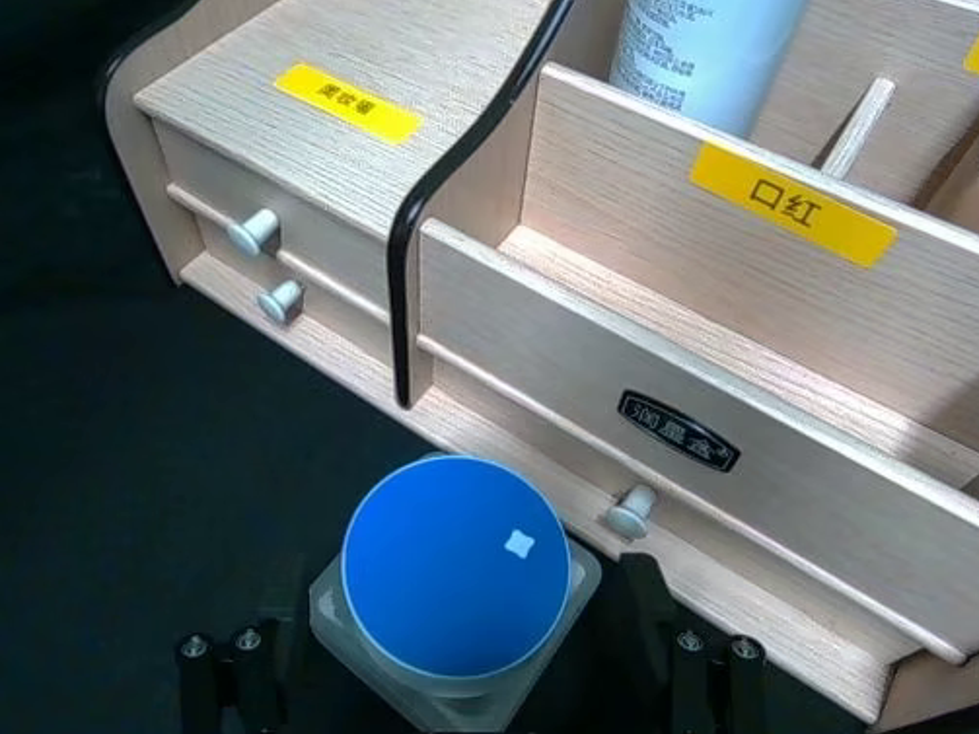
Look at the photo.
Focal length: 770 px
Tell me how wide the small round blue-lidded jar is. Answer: 5.3 centimetres.
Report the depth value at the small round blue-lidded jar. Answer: 17.9 centimetres.
